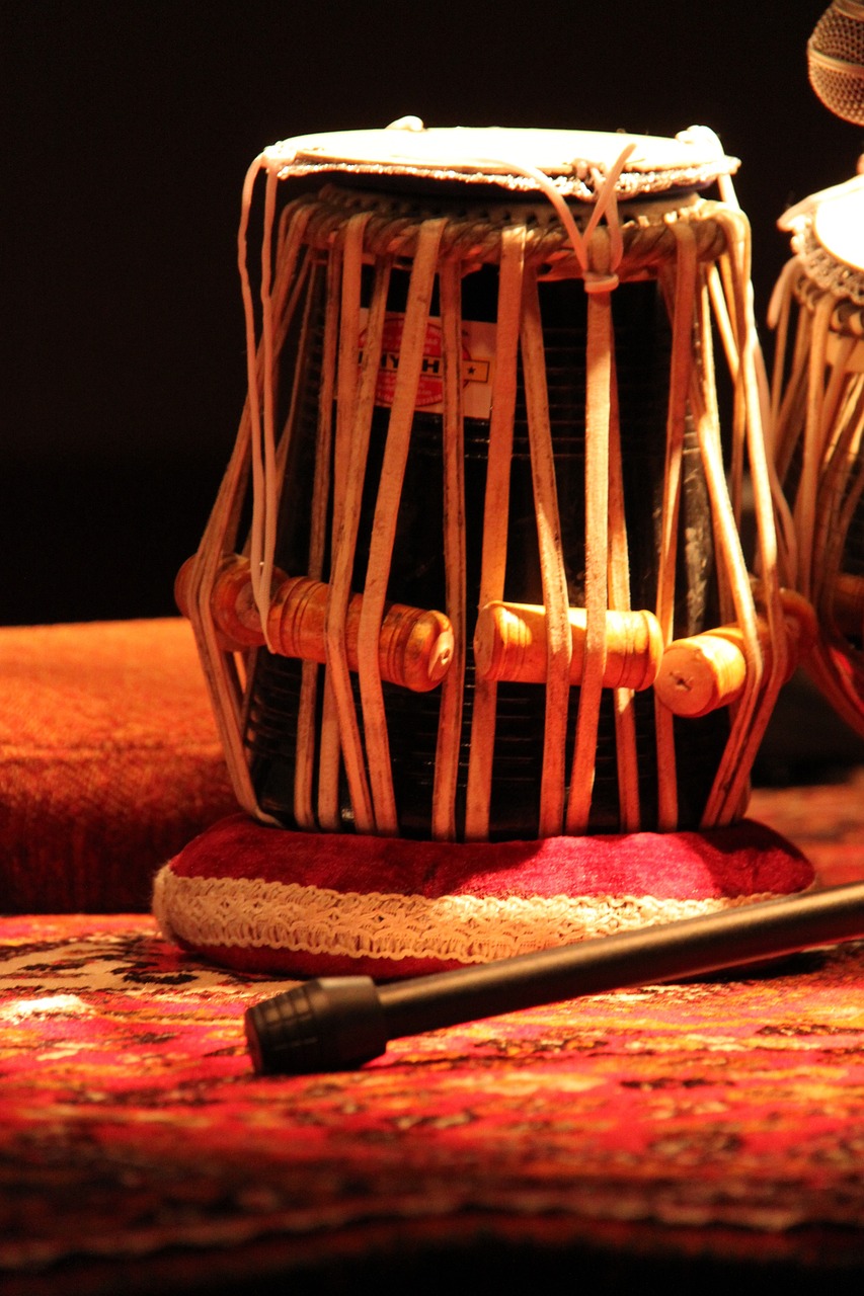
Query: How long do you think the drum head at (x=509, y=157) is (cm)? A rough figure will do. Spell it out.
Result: Seventeen centimetres.
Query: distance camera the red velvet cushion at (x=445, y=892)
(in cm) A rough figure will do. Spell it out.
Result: Ninety-three centimetres.
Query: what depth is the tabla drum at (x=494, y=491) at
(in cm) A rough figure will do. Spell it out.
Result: Ninety-four centimetres.
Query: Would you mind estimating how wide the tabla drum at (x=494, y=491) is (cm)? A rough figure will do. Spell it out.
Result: Twenty centimetres.
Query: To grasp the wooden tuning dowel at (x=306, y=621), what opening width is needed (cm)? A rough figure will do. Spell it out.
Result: Three centimetres.
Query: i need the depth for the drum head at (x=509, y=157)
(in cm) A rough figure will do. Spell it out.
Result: Ninety-two centimetres.
